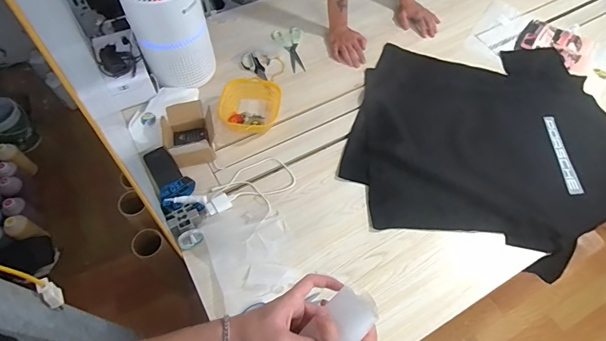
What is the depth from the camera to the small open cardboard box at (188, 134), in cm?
97.7
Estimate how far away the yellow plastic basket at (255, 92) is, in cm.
105.9
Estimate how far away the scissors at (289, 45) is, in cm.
120.5
